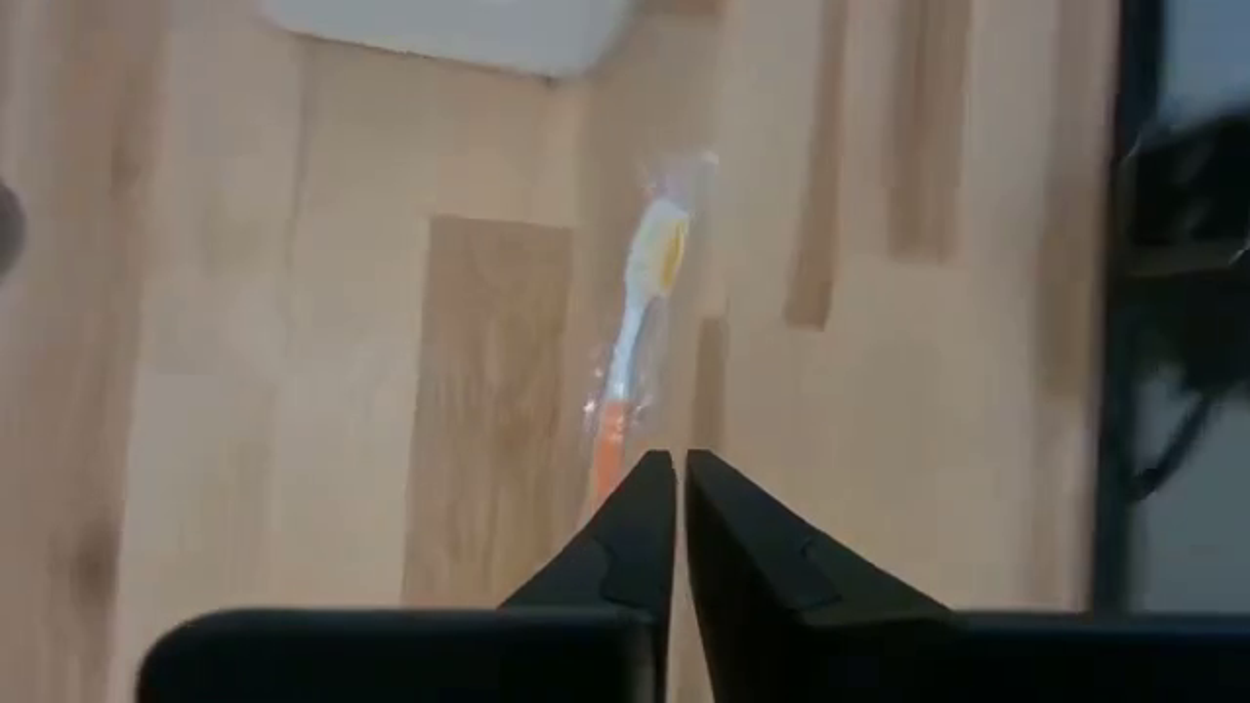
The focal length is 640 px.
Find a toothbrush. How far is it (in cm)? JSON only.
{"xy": [657, 250], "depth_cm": 21.5}
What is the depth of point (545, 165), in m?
0.21
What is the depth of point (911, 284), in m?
0.22
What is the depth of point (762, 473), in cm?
21.8
